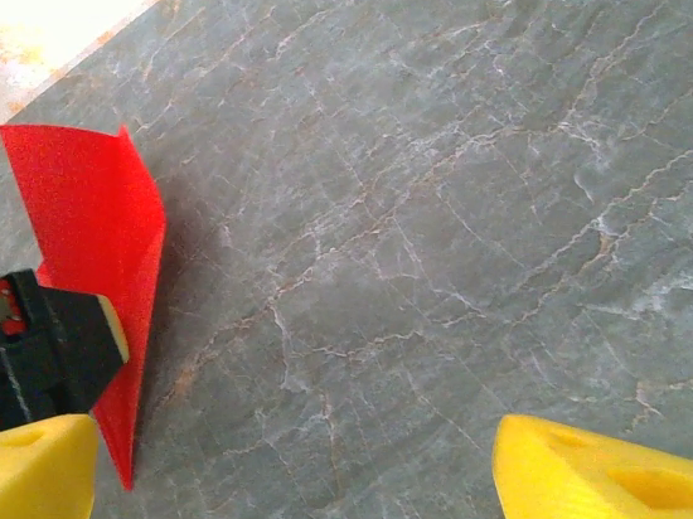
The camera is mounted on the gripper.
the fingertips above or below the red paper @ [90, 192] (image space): below
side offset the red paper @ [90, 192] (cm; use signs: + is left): 11
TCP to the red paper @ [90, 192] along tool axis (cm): 19
